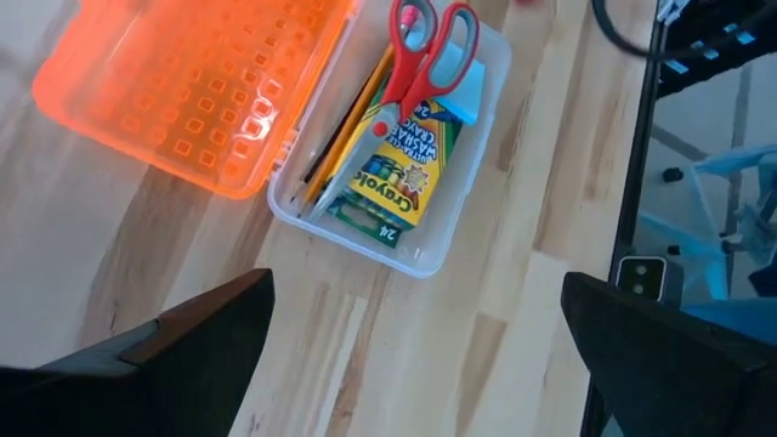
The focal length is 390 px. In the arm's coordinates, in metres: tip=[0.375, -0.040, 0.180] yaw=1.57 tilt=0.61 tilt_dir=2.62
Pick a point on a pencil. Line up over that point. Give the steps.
Pencil: at (340, 134)
Going straight down, the gripper lands at: (319, 290)
Error right in the picture: about 0.010 m
Error up in the picture: about 0.117 m
Picture right, in the arm's axes = (cos(yaw), sin(yaw)) = (cos(1.57), sin(1.57)) = (0.001, 1.000)
Picture up, in the arm's axes = (-sin(yaw), cos(yaw)) = (-1.000, 0.001)
Move = error right * picture right + error up * picture up = 0.010 * (0.001, 1.000) + 0.117 * (-1.000, 0.001) = (-0.117, 0.010) m
Goal = tip + move = (0.375, -0.040) + (-0.117, 0.010) = (0.258, -0.030) m
Distance to move = sqrt((-0.117)^2 + 0.010^2) = 0.117 m
Lined up to begin with (within 0.02 m)? 0.117 >= 0.02, so no
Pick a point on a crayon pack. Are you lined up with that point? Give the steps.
Crayon pack: at (395, 182)
Going straight down, the gripper lands at: (319, 290)
Error right in the picture: about 0.048 m
Error up in the picture: about 0.077 m
Picture right, in the arm's axes = (cos(yaw), sin(yaw)) = (cos(1.57), sin(1.57)) = (0.001, 1.000)
Picture up, in the arm's axes = (-sin(yaw), cos(yaw)) = (-1.000, 0.001)
Move = error right * picture right + error up * picture up = 0.048 * (0.001, 1.000) + 0.077 * (-1.000, 0.001) = (-0.077, 0.048) m
Goal = tip + move = (0.375, -0.040) + (-0.077, 0.048) = (0.298, 0.008) m
Distance to move = sqrt((-0.077)^2 + 0.048^2) = 0.091 m
Lined up (within 0.02 m)? 0.091 >= 0.02, so no
